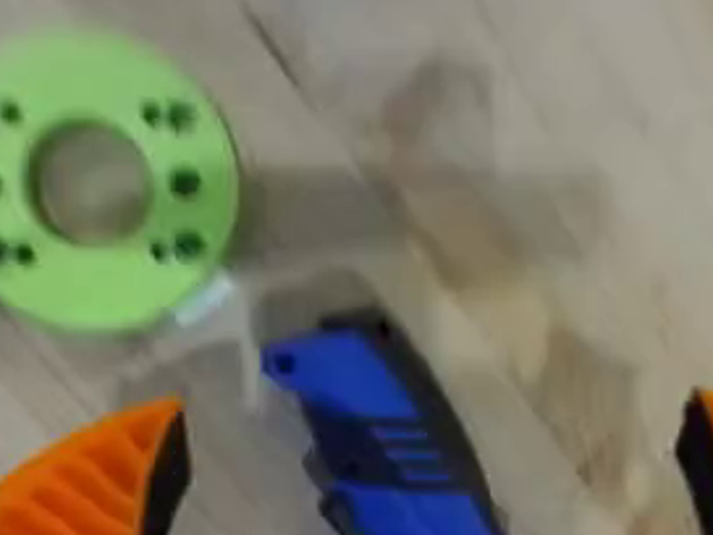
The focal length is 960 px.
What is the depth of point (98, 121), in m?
0.29
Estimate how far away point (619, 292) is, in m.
0.36
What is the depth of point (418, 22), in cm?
31.8
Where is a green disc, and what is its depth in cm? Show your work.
Position in the image: (53, 82)
Edges: (86, 32), (86, 329)
Size in pixels = 329 - 32 = 297 px
Physical size ≈ 8.7 cm
Distance from the camera = focal length × physical size / size in pixels = 960 × 8.7 / 297 = 28.1 cm
